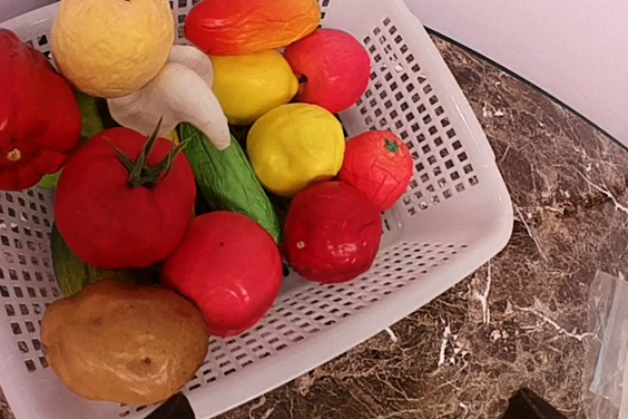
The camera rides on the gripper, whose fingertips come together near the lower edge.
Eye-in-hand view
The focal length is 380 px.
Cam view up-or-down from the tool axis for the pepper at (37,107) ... Up
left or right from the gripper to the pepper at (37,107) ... Left
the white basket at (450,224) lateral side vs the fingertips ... Right
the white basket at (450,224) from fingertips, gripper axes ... Right by 3.3 inches, then down by 1.6 inches, then forward by 8.3 inches
